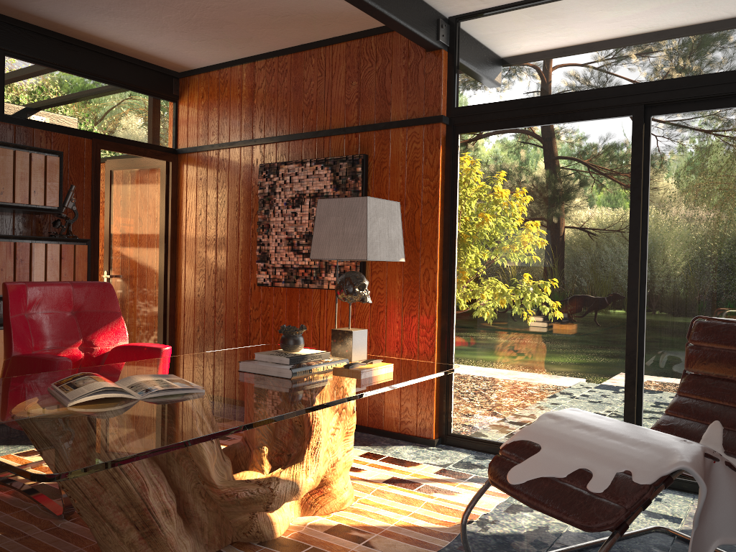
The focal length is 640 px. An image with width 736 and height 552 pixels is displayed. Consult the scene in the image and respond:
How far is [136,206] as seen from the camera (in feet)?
17.2

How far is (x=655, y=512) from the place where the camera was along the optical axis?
2843 millimetres

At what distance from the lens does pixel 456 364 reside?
12.5 ft

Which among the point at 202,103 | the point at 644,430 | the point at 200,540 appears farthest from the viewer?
the point at 202,103

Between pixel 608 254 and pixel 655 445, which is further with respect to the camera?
pixel 608 254

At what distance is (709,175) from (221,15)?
289 cm

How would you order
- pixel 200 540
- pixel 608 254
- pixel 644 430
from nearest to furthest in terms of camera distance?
pixel 644 430 < pixel 200 540 < pixel 608 254

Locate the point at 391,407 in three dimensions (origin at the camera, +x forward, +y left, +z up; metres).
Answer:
(3.98, -0.15, -0.82)

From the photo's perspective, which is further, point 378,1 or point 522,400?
point 522,400

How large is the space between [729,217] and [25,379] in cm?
313

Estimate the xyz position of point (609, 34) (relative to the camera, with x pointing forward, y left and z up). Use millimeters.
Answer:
(3330, -1260, 1260)

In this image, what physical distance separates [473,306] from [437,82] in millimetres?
1353

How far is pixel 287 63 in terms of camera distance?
446 centimetres

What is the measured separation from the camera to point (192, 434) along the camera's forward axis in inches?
62.9

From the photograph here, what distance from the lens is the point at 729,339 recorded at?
258cm

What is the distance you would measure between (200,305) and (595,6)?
3404mm

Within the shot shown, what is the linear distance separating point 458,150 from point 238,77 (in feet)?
6.27

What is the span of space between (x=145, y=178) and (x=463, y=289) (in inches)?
114

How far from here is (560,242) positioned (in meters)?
3.47

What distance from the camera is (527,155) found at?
3.58m

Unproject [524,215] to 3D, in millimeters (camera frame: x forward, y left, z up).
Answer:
(3587, -880, 342)

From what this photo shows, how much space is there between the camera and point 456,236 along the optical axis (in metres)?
3.82

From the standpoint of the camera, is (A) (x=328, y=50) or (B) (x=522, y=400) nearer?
(B) (x=522, y=400)
